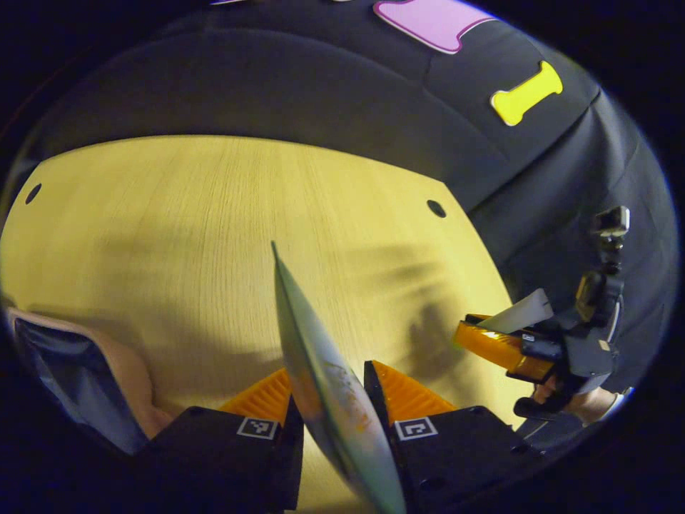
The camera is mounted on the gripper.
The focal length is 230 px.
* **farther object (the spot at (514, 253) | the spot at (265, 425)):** The spot at (514, 253)
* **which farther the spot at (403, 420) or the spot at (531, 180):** The spot at (531, 180)
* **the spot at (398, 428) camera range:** 5.8 centimetres
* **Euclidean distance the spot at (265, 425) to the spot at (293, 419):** 1.7 centimetres
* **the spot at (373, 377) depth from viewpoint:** 11.6 centimetres
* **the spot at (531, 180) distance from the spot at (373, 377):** 77.0 centimetres
